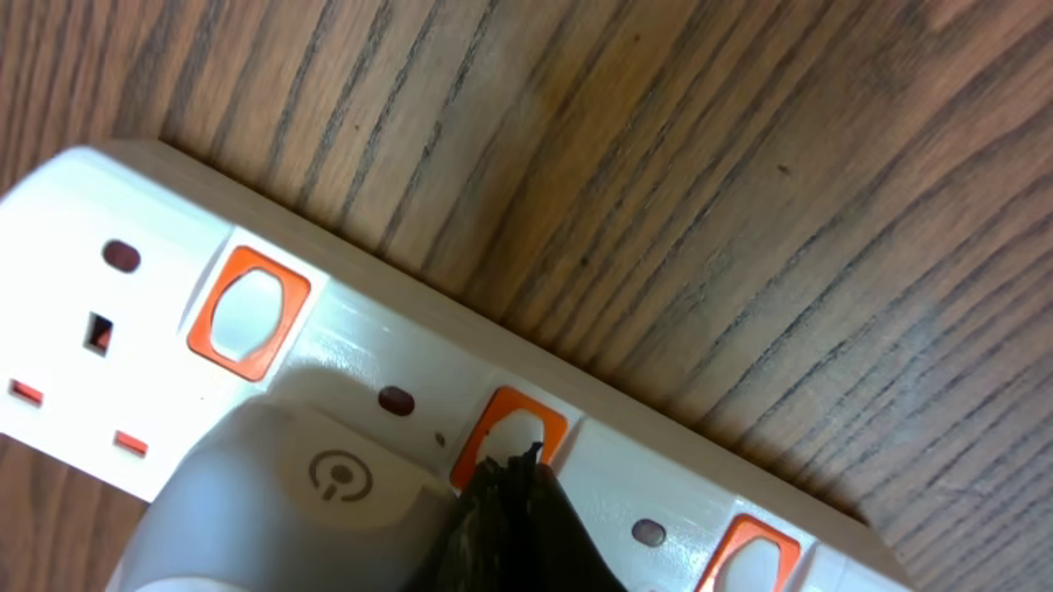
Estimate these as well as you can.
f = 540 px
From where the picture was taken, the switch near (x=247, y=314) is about 9.5 cm away.
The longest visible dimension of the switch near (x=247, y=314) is 1.7 cm.
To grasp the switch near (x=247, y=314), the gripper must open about 1.1 cm.
